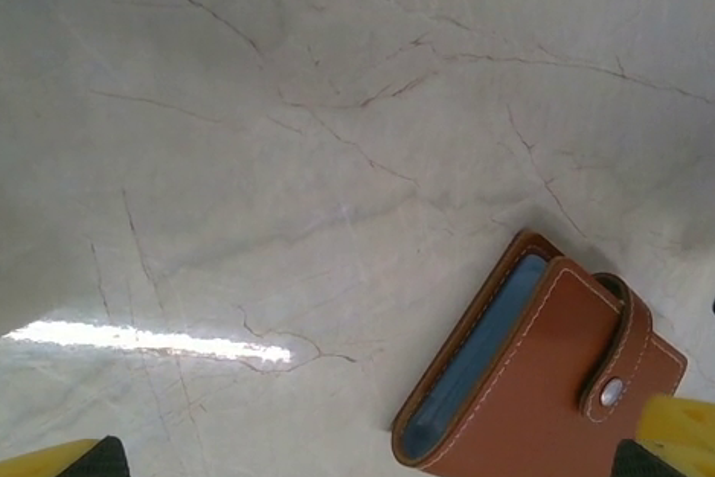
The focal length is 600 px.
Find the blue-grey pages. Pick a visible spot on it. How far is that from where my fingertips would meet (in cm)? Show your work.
Where the fingertips would meet: pixel (369, 472), depth ≈ 9.3 cm
Blue-grey pages: pixel (473, 372), depth ≈ 16.6 cm
Ahead = object depth - fingertip depth = 16.6 - 9.3 = 7.3 cm
Right of the fingertips ≈ 2.9 cm
Down from the fingertips ≈ 0.0 cm
Straight-line distance = √(ahead² + right² + down²) = √(7.3² + 2.9² + 0.0²) = 7.9 cm
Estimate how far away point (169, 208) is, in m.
0.120
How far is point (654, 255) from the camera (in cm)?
22.1
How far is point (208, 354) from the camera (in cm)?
13.6
